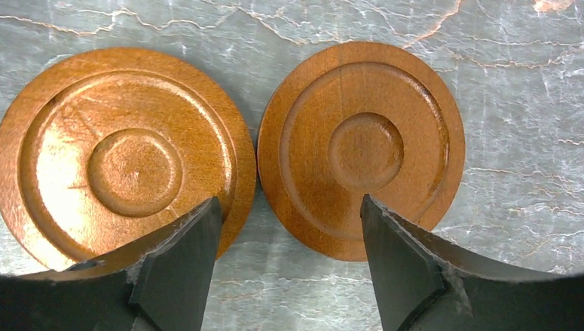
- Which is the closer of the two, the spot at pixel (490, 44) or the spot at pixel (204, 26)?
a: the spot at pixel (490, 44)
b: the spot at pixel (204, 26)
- b
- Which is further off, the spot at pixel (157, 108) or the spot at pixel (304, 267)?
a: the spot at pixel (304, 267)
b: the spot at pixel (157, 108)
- a
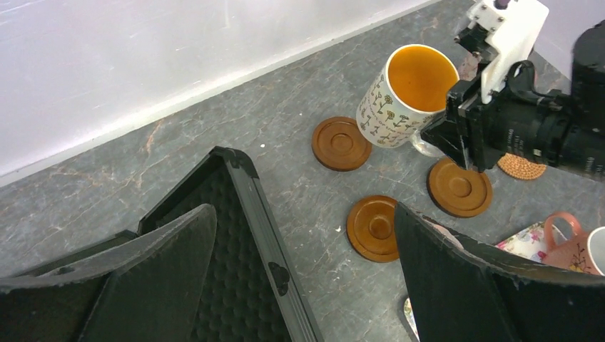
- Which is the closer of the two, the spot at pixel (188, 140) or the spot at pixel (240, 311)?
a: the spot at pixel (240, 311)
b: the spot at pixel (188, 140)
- a
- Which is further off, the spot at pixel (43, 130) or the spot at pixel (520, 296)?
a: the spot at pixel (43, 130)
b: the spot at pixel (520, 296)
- a
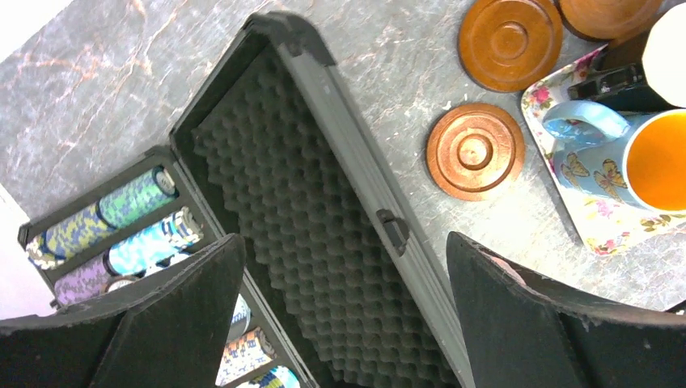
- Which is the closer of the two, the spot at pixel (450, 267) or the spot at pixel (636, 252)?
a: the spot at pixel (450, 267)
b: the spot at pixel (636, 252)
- a
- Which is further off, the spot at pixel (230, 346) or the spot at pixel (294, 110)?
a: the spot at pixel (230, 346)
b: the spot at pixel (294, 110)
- a
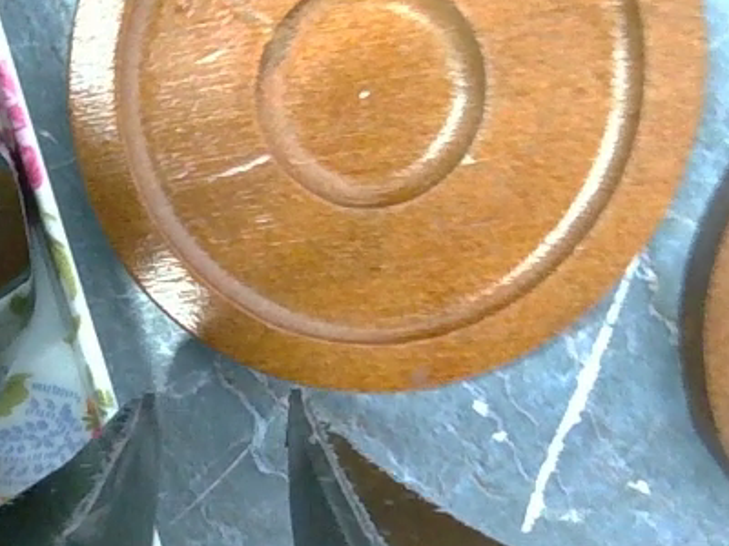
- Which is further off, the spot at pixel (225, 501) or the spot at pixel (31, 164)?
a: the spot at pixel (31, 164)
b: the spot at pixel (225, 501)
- b
